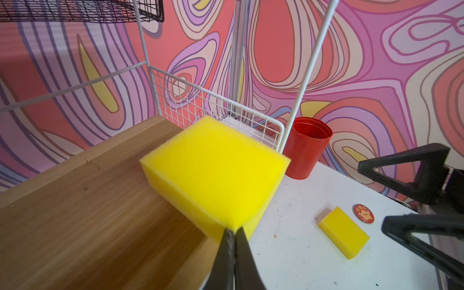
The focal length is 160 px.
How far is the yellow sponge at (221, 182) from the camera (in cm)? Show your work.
True size ≈ 9.3 cm
Edge pixels: (158, 147), (265, 207)
Size in the image = √((265 − 158)² + (207 − 147)²) = 123 px
Distance = focal length × true size / size in the image = 160 × 9.3 / 123 = 12.1 cm
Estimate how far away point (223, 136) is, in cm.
14.5
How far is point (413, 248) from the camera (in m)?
0.121
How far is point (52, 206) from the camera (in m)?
0.145
